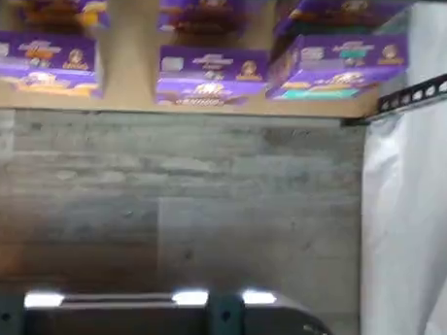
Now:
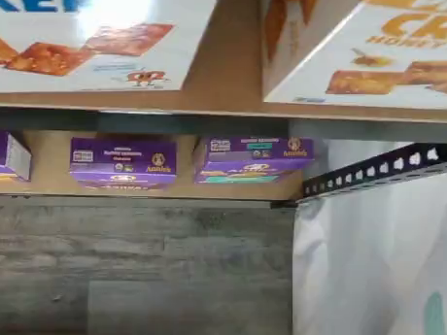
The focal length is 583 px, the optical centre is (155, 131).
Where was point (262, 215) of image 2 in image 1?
[332, 133]
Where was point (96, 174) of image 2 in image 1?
[183, 83]
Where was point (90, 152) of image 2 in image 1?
[180, 60]
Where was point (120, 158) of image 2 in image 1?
[210, 66]
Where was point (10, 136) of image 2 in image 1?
[97, 44]
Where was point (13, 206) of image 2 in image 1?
[81, 123]
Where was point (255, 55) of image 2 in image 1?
out of view
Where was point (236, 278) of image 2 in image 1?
[304, 195]
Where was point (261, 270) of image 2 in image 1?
[330, 188]
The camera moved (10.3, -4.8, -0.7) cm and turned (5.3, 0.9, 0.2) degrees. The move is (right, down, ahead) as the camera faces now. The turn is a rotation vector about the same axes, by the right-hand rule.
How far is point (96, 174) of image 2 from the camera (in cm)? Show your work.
Same point in image 1: (183, 83)
Lens distortion: small
Corrected for the turn = (183, 83) rotated by (-5.3, -0.9, -0.2) degrees = (174, 137)
Parallax in x = 174 - 96 = 78 px
Pixels from centre = 174 - 155 = 19 px
Depth = (focal length * move right - pixels from centre * move ahead) / parallax = (583 * 10.3 - 19 * (-0.7)) / 78 = (6004.9 - (-13.3)) / 78 = 6018.2 / 78 = 77.2 cm
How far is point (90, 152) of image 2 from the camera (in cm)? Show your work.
Same point in image 1: (180, 60)
Lens distortion: small
Corrected for the turn = (180, 60) rotated by (-5.3, -0.9, -0.2) degrees = (171, 114)
Parallax in x = 171 - 90 = 81 px
Pixels from centre = 171 - 155 = 16 px
Depth = (focal length * move right - pixels from centre * move ahead) / parallax = (583 * 10.3 - 16 * (-0.7)) / 81 = (6004.9 - (-11.2)) / 81 = 6016.1 / 81 = 74.3 cm
